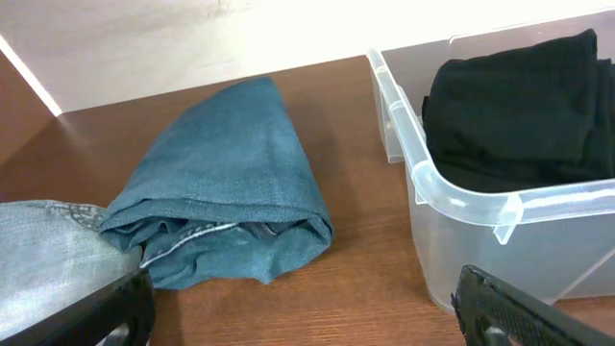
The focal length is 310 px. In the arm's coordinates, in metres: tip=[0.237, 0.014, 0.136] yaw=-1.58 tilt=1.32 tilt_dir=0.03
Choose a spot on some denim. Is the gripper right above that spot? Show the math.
Denim: pixel (218, 205)
Where the gripper would land: below the image
Error right in the image ≈ -0.087 m
Error up in the image ≈ 0.122 m
Image right, in the arm's axes = (cos(yaw), sin(yaw)) = (cos(-1.58), sin(-1.58)) = (-0.009, -1.000)
Image up, in the arm's axes = (-sin(yaw), cos(yaw)) = (1.000, -0.009)
Move = error right × image right + error up × image up = -0.087 × (-0.009, -1.000) + 0.122 × (1.000, -0.009) = (0.123, 0.086) m
Goal = tip + move = (0.237, 0.014) + (0.123, 0.086) = (0.360, 0.100) m
Distance to move = √(0.123² + 0.086²) = 0.150 m
Lined up (within 0.02 m)? 0.150 ≥ 0.02, so no
